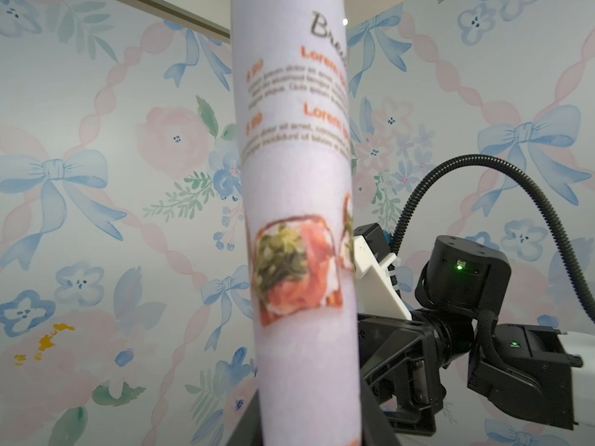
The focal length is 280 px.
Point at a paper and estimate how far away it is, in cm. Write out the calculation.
Location: (287, 27)
Endpoints: (246, 227), (352, 223)
Size in the image = √((352 − 246)² + (227 − 223)²) = 106 px
True size ≈ 2.5 cm
Depth = focal length × true size ÷ size in the image = 280 × 2.5 ÷ 106 = 6.6 cm
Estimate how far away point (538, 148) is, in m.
0.49
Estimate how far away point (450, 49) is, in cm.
54.1
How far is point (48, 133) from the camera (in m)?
0.43
